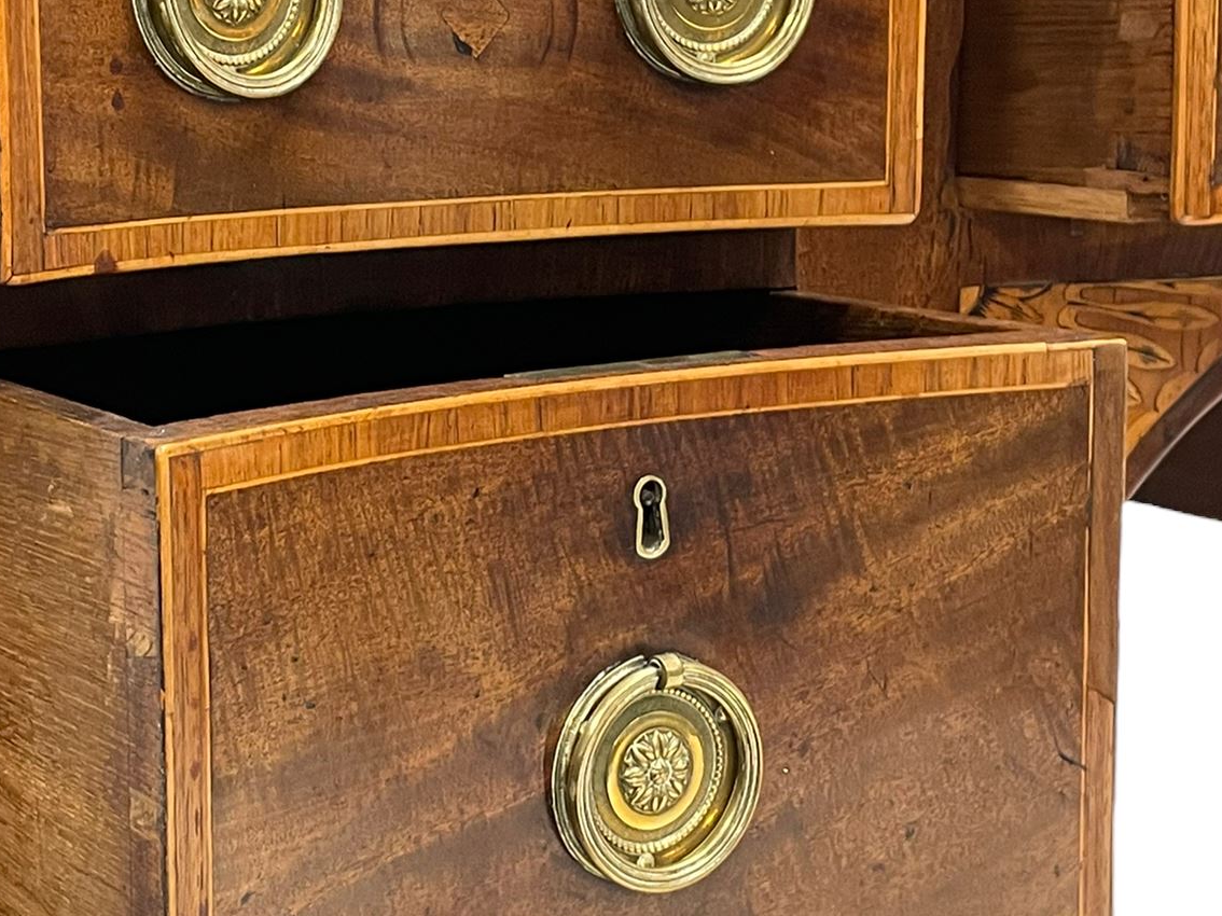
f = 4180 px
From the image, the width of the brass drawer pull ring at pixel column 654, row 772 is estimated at 56 millimetres.
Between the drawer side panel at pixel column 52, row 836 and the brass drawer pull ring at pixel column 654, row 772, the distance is 163 millimetres.
